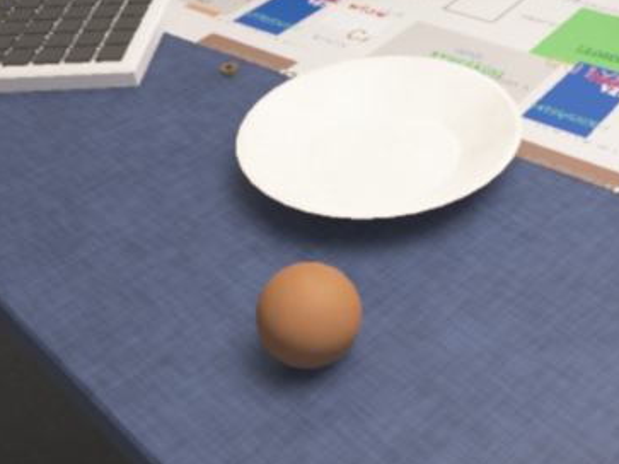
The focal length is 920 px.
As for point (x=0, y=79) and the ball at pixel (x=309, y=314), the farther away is point (x=0, y=79).
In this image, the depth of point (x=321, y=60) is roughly 0.585 m.
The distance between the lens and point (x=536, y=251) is 0.425 m.
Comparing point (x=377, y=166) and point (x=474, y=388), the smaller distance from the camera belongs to point (x=474, y=388).
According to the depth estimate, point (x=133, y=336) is 0.421 m from the camera.
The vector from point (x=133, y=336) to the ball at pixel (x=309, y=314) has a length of 0.096 m.
